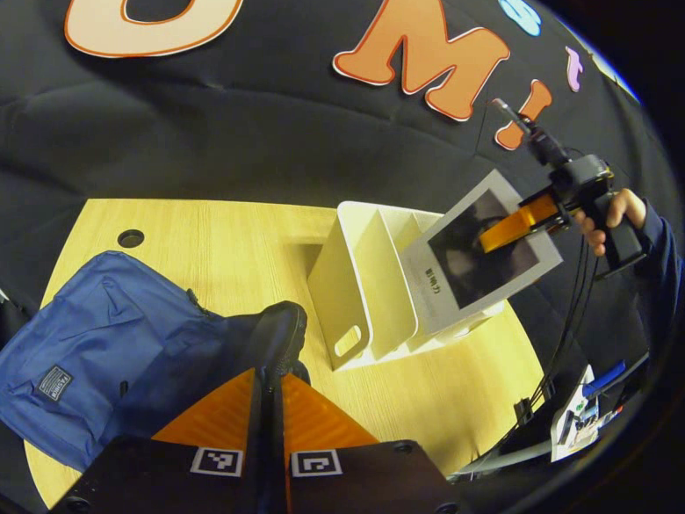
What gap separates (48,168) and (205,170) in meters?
0.35

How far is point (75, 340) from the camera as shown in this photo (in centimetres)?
18.6

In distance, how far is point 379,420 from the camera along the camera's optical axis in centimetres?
39.0

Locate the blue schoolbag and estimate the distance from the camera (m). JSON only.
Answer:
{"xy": [105, 333], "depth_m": 0.218}

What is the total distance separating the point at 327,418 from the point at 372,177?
644 mm

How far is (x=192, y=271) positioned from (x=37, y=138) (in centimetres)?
44.4

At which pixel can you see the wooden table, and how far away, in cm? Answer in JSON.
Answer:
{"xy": [228, 237], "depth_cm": 54.2}

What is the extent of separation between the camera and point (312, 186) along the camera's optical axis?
638 millimetres

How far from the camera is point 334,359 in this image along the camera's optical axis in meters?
0.43

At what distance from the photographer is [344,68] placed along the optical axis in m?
0.38

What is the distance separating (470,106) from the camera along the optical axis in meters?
0.51

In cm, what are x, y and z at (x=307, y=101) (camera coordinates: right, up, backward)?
(-4.0, 30.9, -42.4)

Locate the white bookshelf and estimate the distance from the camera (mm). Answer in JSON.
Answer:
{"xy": [360, 289], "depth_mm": 386}

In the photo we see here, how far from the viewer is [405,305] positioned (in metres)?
0.42

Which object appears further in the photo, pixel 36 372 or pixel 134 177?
pixel 134 177

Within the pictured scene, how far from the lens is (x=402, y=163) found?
64.5 centimetres

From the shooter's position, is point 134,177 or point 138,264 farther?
point 134,177

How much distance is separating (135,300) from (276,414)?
0.28 meters

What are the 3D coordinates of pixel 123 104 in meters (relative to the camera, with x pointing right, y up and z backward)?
(-0.332, 0.297, -0.291)
